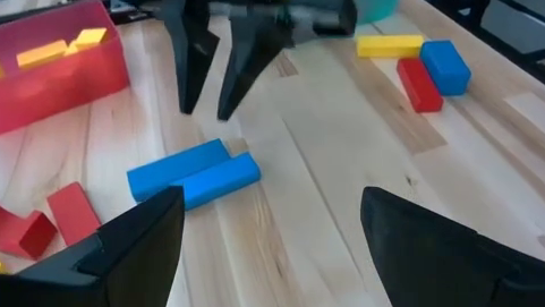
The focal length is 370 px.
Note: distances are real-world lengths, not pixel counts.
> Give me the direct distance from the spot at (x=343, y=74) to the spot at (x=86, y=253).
397 mm or so.
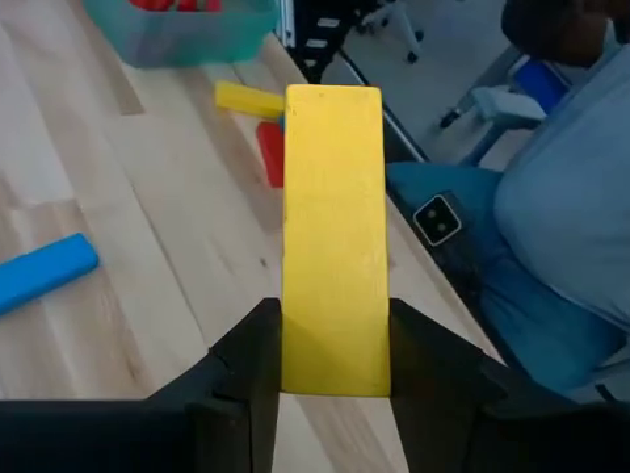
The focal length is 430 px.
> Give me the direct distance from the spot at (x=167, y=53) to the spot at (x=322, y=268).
403 mm or so.
